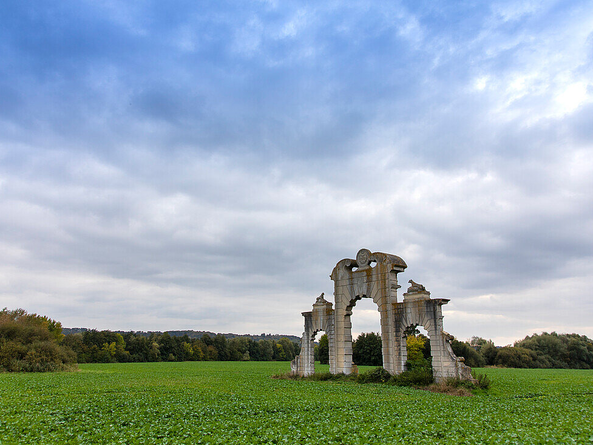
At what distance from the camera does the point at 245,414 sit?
14.6 metres

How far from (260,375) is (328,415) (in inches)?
817

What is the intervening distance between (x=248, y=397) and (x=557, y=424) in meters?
12.3

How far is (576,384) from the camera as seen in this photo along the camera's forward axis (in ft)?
89.8

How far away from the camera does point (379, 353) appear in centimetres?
5938

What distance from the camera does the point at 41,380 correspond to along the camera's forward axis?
88.5 ft

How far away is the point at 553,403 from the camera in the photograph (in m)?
17.8

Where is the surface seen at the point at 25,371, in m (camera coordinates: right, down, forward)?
(-24.84, 13.80, 36.54)

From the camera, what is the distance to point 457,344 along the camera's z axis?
196ft

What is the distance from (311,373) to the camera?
2860cm

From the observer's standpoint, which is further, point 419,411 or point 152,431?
point 419,411

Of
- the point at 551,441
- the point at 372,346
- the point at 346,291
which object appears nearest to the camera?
the point at 551,441

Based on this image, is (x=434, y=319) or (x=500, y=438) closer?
(x=500, y=438)

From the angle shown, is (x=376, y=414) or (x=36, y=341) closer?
(x=376, y=414)

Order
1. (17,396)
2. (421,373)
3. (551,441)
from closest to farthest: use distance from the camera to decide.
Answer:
1. (551,441)
2. (17,396)
3. (421,373)

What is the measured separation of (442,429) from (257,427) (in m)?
5.84

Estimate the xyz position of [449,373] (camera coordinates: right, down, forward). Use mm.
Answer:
(8581, 8530, 22373)

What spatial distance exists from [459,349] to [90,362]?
65.4m

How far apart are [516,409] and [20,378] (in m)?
31.3

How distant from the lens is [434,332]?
2345 centimetres

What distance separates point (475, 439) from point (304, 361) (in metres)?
18.7

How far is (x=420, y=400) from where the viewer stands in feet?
59.1

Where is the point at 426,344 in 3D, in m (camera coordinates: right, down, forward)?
(17.97, 17.00, 55.15)
